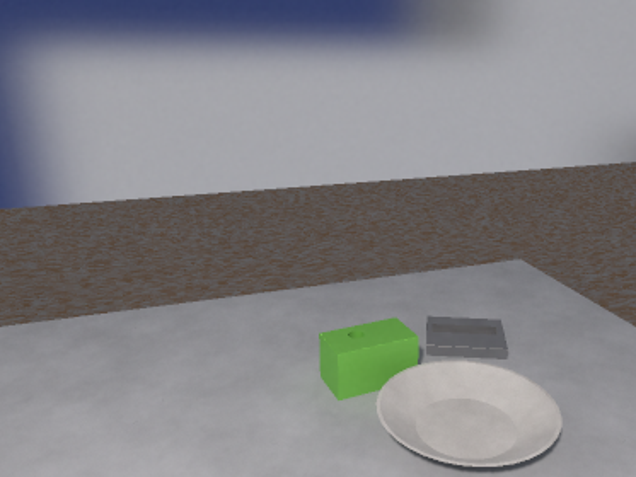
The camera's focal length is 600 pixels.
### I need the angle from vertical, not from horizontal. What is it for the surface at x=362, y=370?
about 0 deg

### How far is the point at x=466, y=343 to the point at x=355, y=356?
about 138 millimetres

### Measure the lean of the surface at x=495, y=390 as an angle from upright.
about 57 deg

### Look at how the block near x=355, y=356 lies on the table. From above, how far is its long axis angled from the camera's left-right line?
about 21 deg

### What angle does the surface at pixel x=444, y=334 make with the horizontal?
about 5 deg

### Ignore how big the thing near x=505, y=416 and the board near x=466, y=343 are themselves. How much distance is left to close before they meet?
about 49 millimetres

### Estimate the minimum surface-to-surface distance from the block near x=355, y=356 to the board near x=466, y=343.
about 31 millimetres

